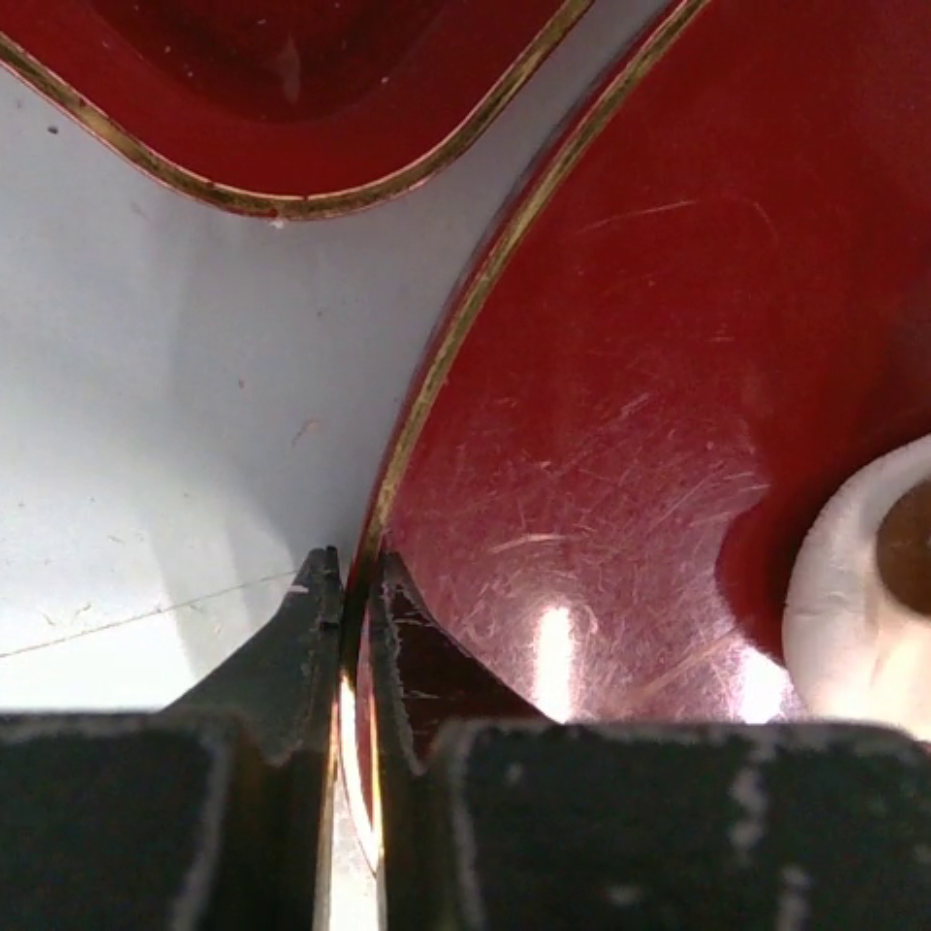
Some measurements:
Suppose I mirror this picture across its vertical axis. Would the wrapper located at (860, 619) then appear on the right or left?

left

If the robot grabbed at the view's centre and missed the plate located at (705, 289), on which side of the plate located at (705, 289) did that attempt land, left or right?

left

